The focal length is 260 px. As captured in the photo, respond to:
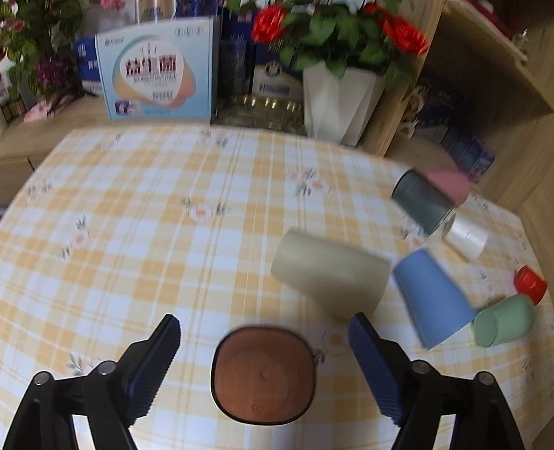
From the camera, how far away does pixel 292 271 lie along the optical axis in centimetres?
23.1

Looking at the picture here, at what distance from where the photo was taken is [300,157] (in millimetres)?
423

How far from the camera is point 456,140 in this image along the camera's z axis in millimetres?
628

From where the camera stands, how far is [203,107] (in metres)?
0.502

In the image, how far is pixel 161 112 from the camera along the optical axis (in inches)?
19.68

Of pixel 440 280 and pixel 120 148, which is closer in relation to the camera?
pixel 440 280

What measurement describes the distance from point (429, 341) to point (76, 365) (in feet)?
1.188

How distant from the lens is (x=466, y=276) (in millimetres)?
319

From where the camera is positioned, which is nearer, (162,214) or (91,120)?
(162,214)

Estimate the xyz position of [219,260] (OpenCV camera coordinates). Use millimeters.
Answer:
(-63, 38, 270)

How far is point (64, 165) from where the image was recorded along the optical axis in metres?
0.335

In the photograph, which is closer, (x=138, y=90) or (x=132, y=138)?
(x=132, y=138)

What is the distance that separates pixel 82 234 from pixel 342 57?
1.452 feet

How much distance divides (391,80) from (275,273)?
322 millimetres

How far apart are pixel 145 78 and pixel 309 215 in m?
0.457

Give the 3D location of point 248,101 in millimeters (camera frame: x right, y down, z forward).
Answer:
(-71, -325, 608)

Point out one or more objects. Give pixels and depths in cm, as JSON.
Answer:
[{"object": "counter", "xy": [107, 229], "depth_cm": 26.9}, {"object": "brown translucent cup", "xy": [263, 375], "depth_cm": 12.4}, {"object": "blue cup", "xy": [432, 297], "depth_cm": 22.1}]

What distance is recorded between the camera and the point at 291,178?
38.1cm
